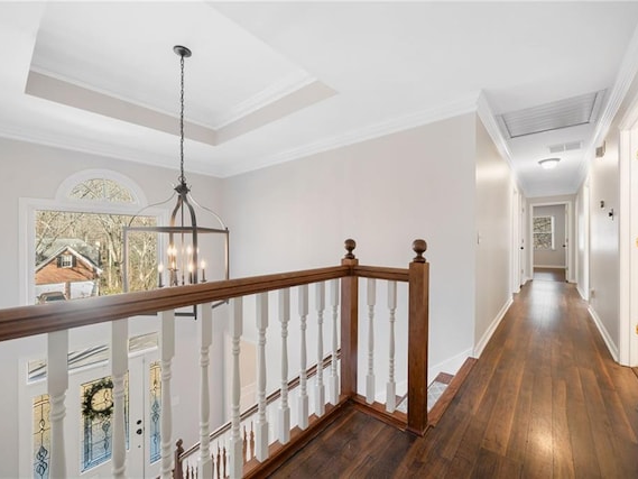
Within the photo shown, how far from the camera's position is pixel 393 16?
1636mm

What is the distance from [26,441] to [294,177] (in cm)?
426

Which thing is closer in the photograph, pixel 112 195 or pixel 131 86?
pixel 131 86

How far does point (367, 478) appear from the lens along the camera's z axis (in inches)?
51.5

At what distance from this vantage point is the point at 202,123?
12.2 ft

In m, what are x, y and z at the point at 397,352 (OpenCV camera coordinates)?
(0.84, 1.19, 2.91)

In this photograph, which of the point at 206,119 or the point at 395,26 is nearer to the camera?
the point at 395,26

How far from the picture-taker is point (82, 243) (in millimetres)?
3842

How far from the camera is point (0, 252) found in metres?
3.25

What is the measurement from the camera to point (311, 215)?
3878mm

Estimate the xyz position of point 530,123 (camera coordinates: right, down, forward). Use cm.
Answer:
(249, -135, 315)

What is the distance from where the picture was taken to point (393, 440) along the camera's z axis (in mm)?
1535

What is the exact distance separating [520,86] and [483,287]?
1.86m

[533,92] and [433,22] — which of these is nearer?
[433,22]

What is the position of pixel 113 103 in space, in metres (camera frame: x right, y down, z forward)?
(-2.13, -1.42, 3.08)

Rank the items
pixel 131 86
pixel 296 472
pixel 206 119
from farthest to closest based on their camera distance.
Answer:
1. pixel 206 119
2. pixel 131 86
3. pixel 296 472

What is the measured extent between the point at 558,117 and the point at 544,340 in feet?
8.05

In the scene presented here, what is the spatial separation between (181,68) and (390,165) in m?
2.21

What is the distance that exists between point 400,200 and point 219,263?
3.62 meters

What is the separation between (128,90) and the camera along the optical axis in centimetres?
305

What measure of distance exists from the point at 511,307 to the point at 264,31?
15.7ft

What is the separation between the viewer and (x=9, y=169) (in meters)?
3.32

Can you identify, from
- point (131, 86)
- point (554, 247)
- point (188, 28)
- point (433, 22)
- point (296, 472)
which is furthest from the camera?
point (554, 247)
